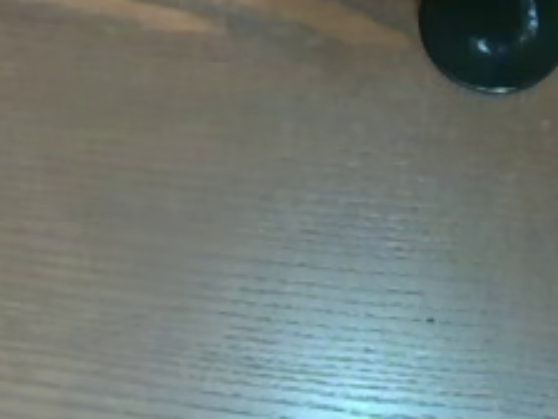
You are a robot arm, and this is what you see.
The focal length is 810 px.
camera-to-pixel (477, 253) distance - 10.1 inches
lens-to-pixel (163, 165) distance - 10.8 inches
pixel (148, 203) depth value - 10.9 inches
direct distance pixel (70, 347)–pixel (130, 208) - 2.0 inches
pixel (120, 320) camera range - 11.1 inches
distance from camera to pixel (70, 347) - 11.3 inches
